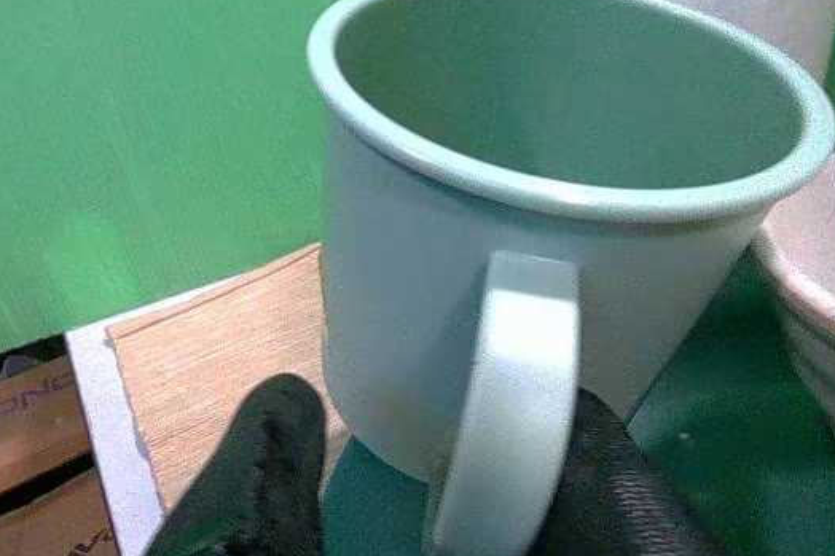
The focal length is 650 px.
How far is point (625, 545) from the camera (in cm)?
6.2
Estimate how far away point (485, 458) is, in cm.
7.0
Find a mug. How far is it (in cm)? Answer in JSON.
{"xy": [561, 156], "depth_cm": 15.7}
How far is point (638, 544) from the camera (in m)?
0.061
